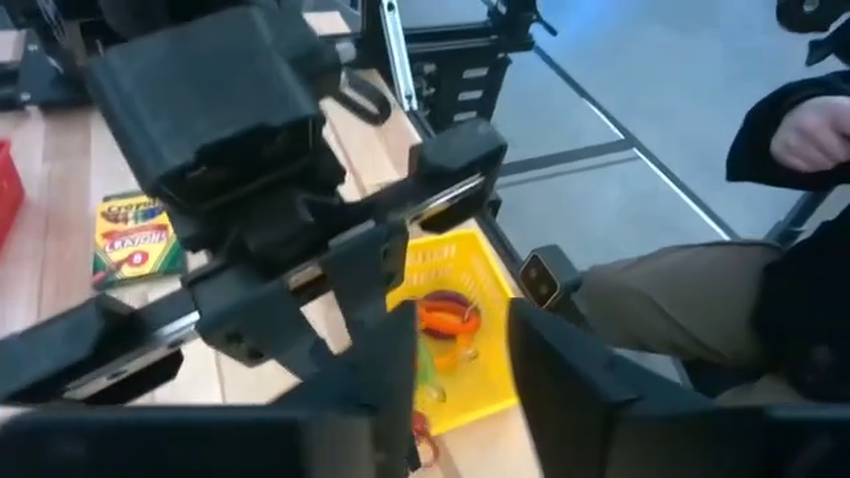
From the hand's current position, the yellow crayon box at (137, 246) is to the left.
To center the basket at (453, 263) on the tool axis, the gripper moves 13 millimeters right and 99 millimeters down.
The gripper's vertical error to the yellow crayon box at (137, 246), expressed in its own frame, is 79 millimeters down.
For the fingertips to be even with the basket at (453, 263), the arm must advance 274 millimeters.
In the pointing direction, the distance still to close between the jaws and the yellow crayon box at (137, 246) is 264 millimeters.
